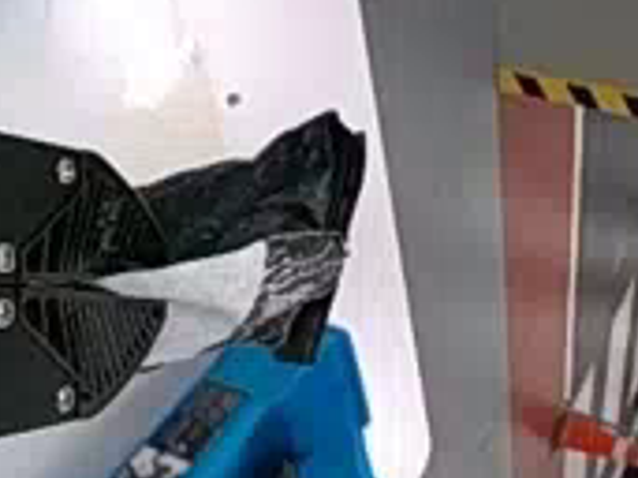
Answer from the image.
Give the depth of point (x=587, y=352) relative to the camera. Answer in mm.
About 5074 mm from the camera.
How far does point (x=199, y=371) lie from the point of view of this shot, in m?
Around 0.517 m.
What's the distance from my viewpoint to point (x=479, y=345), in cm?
It's 334.9 cm away.
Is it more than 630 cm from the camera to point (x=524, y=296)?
No.
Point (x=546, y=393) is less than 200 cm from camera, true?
No.
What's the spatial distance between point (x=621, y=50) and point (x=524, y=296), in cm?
Best guess: 152.2 cm.
